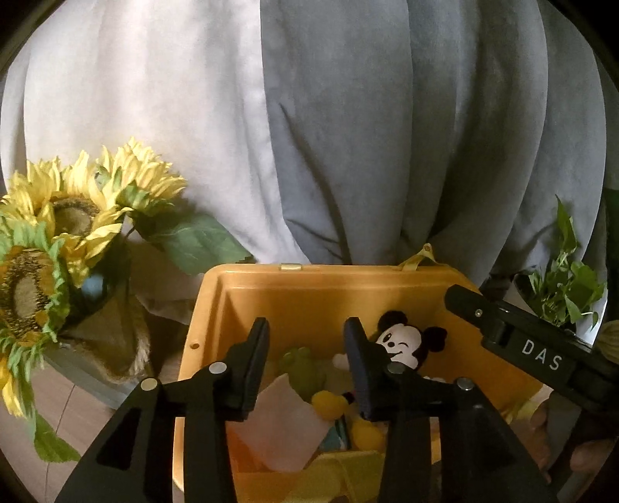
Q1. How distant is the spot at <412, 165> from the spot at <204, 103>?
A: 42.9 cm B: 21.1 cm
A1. B

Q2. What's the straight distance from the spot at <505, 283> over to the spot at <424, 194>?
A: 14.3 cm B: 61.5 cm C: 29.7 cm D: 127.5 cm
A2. C

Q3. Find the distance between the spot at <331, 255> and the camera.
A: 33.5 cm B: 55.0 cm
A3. A

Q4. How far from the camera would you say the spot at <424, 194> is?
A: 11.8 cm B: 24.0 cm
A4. B

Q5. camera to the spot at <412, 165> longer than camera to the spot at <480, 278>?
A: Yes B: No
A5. B

